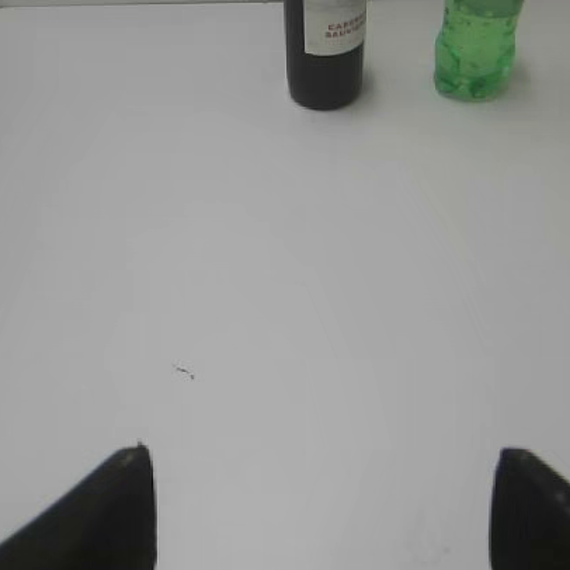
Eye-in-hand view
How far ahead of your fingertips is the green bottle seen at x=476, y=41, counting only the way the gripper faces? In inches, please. Approx. 16.8 inches.
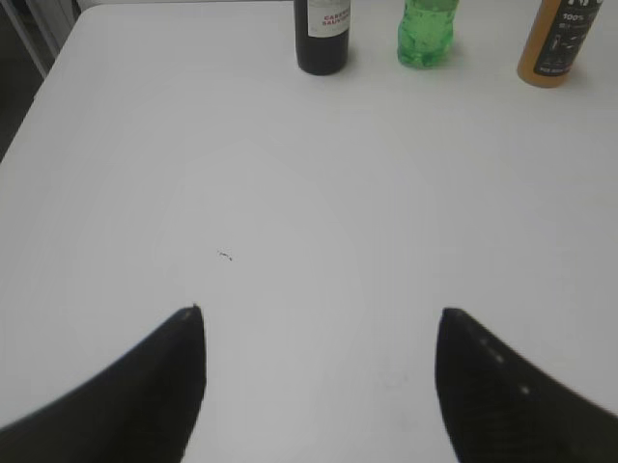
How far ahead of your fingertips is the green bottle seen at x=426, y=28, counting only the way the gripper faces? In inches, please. Approx. 16.8 inches.
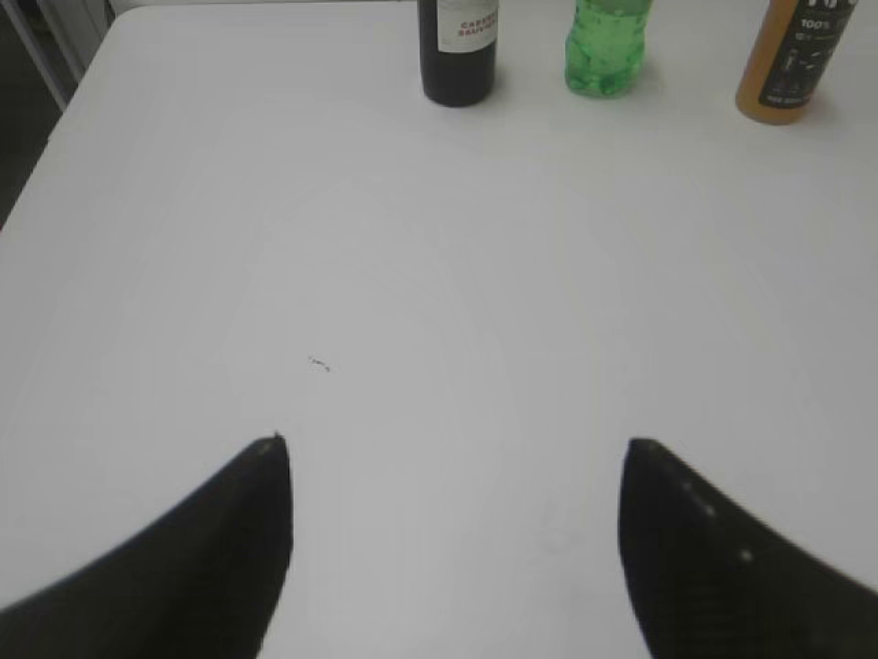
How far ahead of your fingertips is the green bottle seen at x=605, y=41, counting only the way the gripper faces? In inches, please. Approx. 16.8 inches.
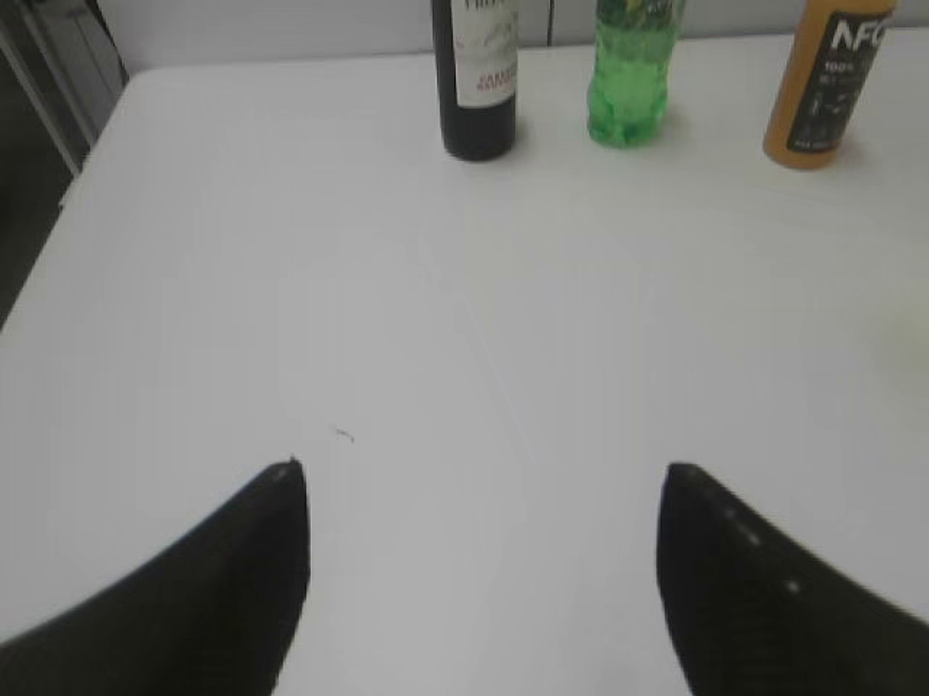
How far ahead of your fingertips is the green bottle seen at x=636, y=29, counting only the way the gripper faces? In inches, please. Approx. 16.3 inches.
